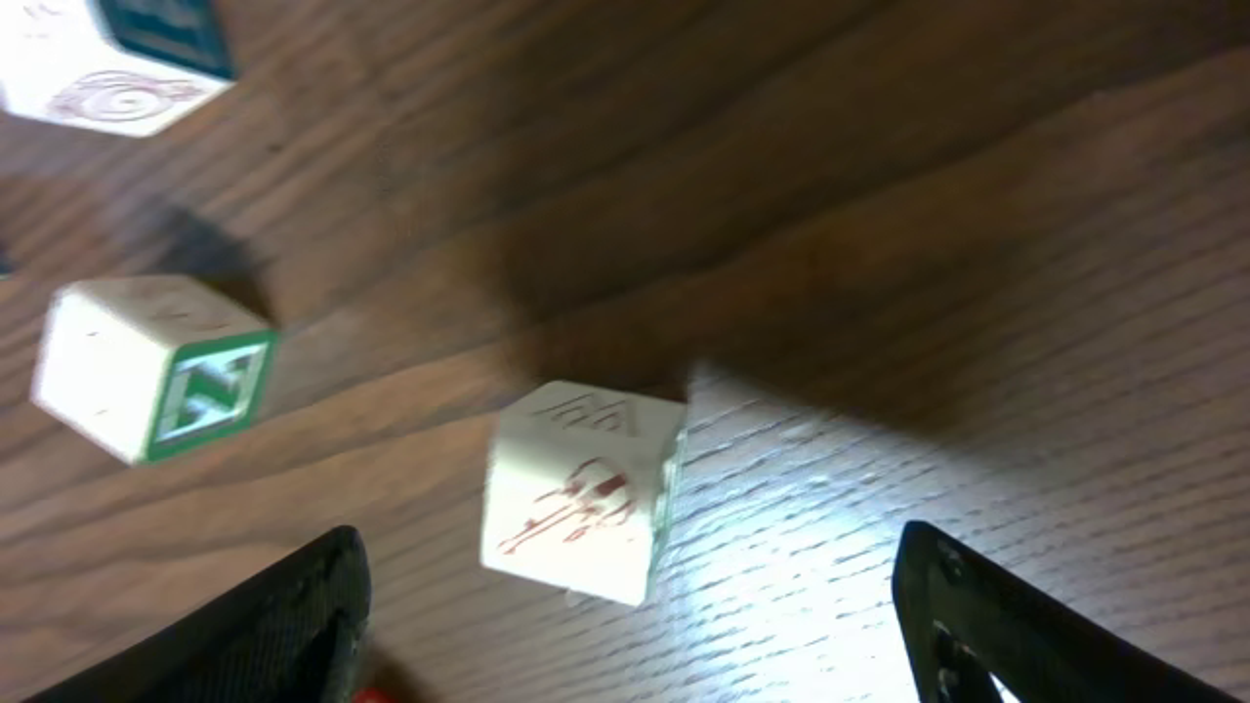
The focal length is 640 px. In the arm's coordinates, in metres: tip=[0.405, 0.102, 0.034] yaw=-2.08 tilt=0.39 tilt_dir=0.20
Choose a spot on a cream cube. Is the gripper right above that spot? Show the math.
Cream cube: pixel (583, 489)
Going straight down, the gripper lands at: (640, 541)
Gap right in the image: about -0.010 m
Gap up in the image: about 0.008 m
Image right, in the arm's axes = (cos(yaw), sin(yaw)) = (cos(-2.08), sin(-2.08)) = (-0.487, -0.873)
Image up, in the arm's axes = (-sin(yaw), cos(yaw)) = (0.873, -0.487)
Move = gap right * image right + gap up * image up = -0.010 * (-0.487, -0.873) + 0.008 * (0.873, -0.487) = (0.012, 0.005) m
Target = tip + move = (0.405, 0.102) + (0.012, 0.005) = (0.417, 0.107) m
Length of the move = sqrt(0.012^2 + 0.005^2) = 0.013 m
Lined up (within 0.02 m)? 0.013 < 0.02, so yes
